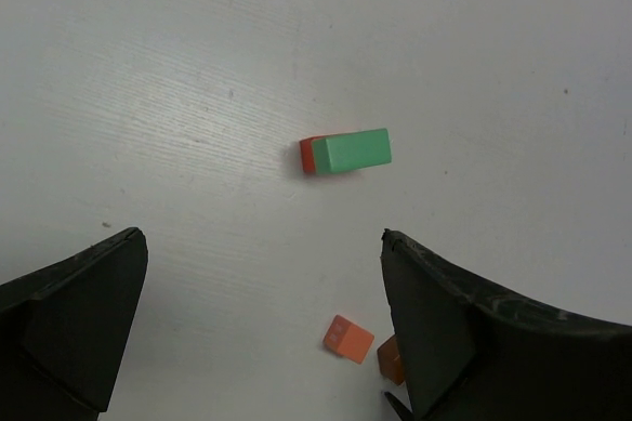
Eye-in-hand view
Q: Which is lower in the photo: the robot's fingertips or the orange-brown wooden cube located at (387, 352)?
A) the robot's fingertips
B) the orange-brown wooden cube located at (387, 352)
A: B
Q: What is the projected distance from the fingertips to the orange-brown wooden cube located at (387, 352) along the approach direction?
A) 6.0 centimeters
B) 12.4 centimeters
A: A
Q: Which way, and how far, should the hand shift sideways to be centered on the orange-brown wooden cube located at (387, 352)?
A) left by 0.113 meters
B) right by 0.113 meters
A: B
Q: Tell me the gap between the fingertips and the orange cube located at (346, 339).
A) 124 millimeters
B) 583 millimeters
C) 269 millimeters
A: C
